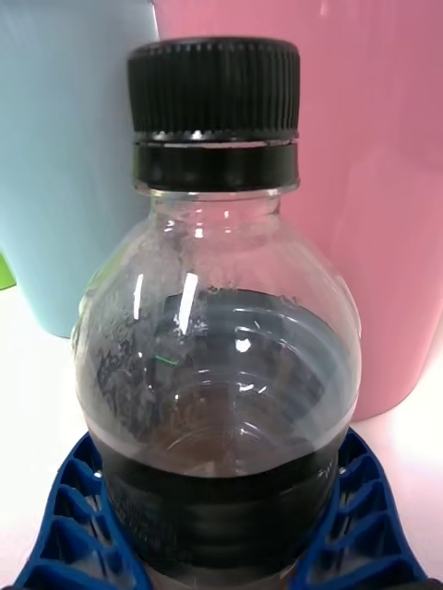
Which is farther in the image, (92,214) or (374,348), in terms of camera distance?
(92,214)

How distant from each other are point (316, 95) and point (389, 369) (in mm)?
144

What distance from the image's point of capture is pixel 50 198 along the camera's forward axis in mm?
234

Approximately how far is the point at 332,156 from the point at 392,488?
16.1 cm

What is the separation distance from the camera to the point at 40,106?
203 millimetres

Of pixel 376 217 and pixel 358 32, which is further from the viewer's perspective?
pixel 376 217

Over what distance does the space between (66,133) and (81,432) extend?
0.599 feet

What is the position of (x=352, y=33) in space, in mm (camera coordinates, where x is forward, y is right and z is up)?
(108, 40, 80)

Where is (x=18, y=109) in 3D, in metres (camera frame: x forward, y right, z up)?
(0.203, -0.112, 0.107)

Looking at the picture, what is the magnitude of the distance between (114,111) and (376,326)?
196 mm

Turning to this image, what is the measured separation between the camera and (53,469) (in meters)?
0.204

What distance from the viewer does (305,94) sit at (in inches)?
4.70

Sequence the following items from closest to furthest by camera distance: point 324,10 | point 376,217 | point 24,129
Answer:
point 324,10
point 376,217
point 24,129

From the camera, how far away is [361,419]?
214mm

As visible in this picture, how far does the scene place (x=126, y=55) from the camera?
21.4 cm

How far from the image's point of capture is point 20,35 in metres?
0.184

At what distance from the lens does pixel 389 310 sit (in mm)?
170

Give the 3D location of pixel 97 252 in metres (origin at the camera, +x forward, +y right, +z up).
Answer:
(0.260, -0.086, 0.033)

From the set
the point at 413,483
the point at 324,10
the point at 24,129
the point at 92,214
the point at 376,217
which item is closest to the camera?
the point at 324,10

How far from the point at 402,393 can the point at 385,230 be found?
0.118 meters

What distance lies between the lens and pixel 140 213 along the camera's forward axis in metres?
0.266

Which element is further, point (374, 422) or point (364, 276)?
point (374, 422)

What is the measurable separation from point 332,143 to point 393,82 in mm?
25
